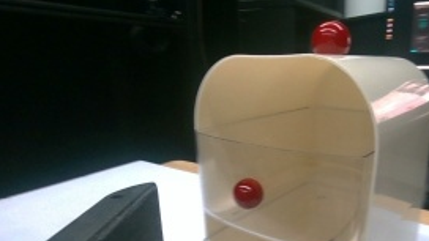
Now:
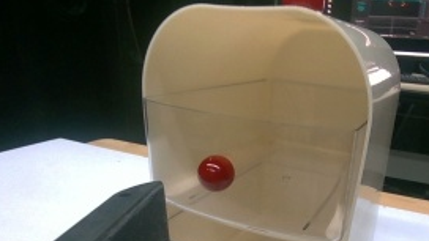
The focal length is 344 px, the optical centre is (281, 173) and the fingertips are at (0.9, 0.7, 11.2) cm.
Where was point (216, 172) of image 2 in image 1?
[247, 192]
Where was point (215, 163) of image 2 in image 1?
[247, 184]
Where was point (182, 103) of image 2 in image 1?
[226, 133]
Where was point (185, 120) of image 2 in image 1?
[228, 148]
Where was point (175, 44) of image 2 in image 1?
[221, 86]
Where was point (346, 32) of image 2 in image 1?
[353, 71]
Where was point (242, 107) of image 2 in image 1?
[284, 134]
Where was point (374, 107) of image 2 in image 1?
[386, 136]
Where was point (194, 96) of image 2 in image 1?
[239, 127]
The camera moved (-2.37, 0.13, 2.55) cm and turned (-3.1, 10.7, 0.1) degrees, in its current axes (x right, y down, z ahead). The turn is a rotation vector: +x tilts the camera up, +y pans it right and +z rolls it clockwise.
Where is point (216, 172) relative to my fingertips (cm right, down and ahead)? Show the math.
Match in image 1: (247, 192)
Lens distortion: small
Without the rotation = (247, 192) rotated by (3.1, -10.7, -0.1) degrees = (180, 174)
Shift in x = 180 − 216 = -36 px
Pixels from centre = 180 − 281 = -101 px
Depth = (focal length × move right − pixels from centre × move ahead) / shift = (344 × (-2.37) − (-101) × 2.55) / (-36) = (-815.28 − (-257.55)) / (-36) = -557.73 / (-36) = 15.5 cm
Right of the camera = (x − centre x) × depth / focal length = (216 − 281) × 15.5 / 344 = -2.9 cm
Down from the camera = (y − centre y) × depth / focal length = (172 − 173) × 15.5 / 344 = 0.0 cm
Offset = (right, down, depth) − fingertips = (-2.9, 0.0, 15.5) − (0.9, 0.7, 11.2) = (-3.8, -0.7, 4.3) cm
Would closing now pinch that exact spot? no
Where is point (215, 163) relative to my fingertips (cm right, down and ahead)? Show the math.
Match in image 1: (247, 184)
Lens distortion: small
Without the rotation = (247, 184) rotated by (3.1, -10.7, -0.1) degrees = (180, 166)
Shift in x = 180 − 215 = -35 px
Pixels from centre = 180 − 281 = -101 px
Depth = (focal length × move right − pixels from centre × move ahead) / shift = (344 × (-2.37) − (-101) × 2.55) / (-35) = (-815.28 − (-257.55)) / (-35) = -557.73 / (-35) = 15.9 cm
Right of the camera = (x − centre x) × depth / focal length = (215 − 281) × 15.9 / 344 = -3.1 cm
Down from the camera = (y − centre y) × depth / focal length = (163 − 173) × 15.9 / 344 = -0.5 cm
Offset = (right, down, depth) − fingertips = (-3.1, -0.5, 15.9) − (0.9, 0.7, 11.2) = (-4.0, -1.2, 4.7) cm
Would closing now pinch that exact spot? no
